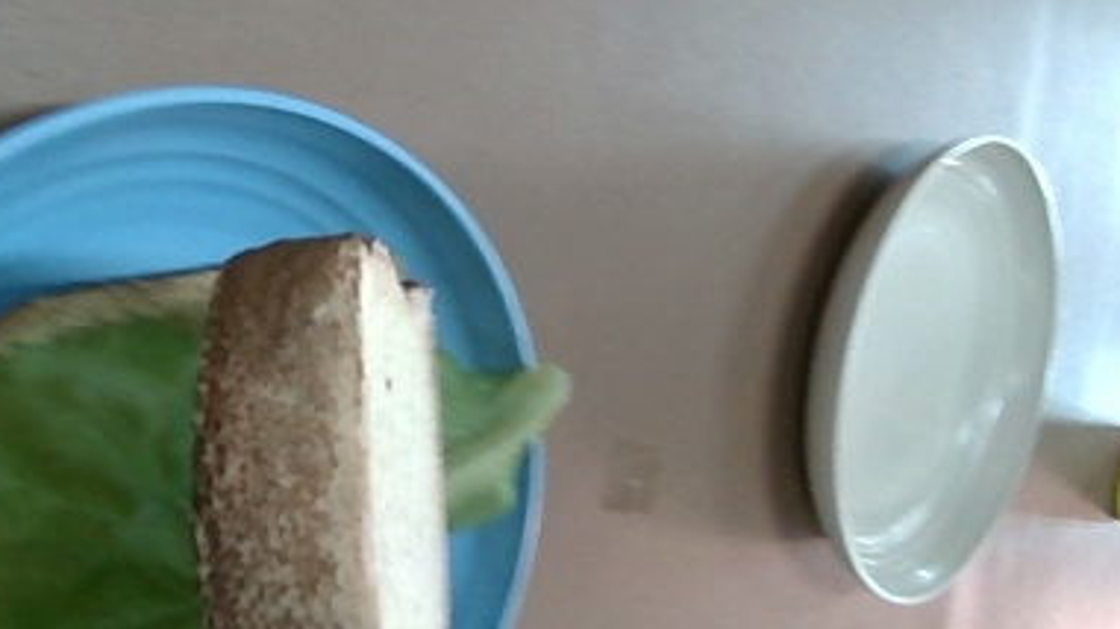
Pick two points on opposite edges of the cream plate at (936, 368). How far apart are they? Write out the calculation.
Actual size ≈ 19.3 cm
Edges: (890, 599), (969, 142)
Apparent size = sqrt((969 - 890)^2 + (599 - 142)^2) = 464 px
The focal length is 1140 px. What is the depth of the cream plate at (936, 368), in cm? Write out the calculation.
Depth = focal length * actual size / apparent size = 1140 * 19.3 / 464 = 47.4 cm
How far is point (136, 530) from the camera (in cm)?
20.2
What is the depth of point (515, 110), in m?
0.319
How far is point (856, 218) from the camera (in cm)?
45.2
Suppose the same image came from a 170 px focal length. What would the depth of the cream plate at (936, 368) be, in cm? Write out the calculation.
Depth = focal length * actual size / apparent size = 170 * 19.3 / 464 = 7.1 cm
